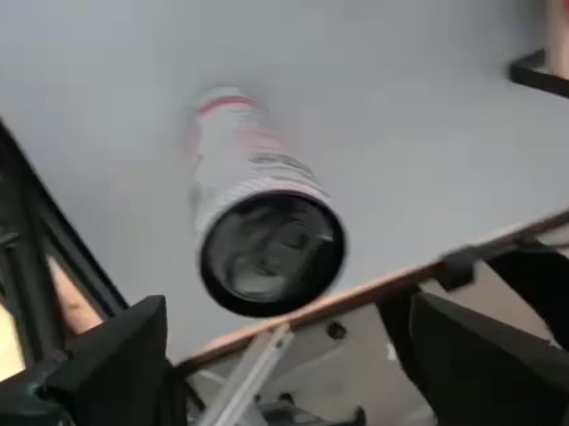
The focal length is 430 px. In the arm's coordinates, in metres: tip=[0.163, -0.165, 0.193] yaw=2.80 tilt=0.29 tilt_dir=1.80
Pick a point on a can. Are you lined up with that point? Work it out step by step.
Can: pixel (270, 236)
Where the gripper would land: (249, 224)
Gap right in the picture ≈ 0.008 m
Gap up in the picture ≈ -0.006 m
Picture right, in the arm's axes = (cos(yaw), sin(yaw)) = (cos(2.80), sin(2.80)) = (-0.942, 0.335)
Picture up, in the arm's axes = (-sin(yaw), cos(yaw)) = (-0.335, -0.942)
Move = gap right × picture right + gap up × picture up = 0.008 × (-0.942, 0.335) + (-0.006) × (-0.335, -0.942) = (-0.006, 0.008) m
New position = tip + move = (0.163, -0.165) + (-0.006, 0.008) = (0.157, -0.157) m
Distance to move = √((-0.006)² + 0.008²) = 0.010 m
Lined up (within 0.02 m)? 0.010 < 0.02, so yes
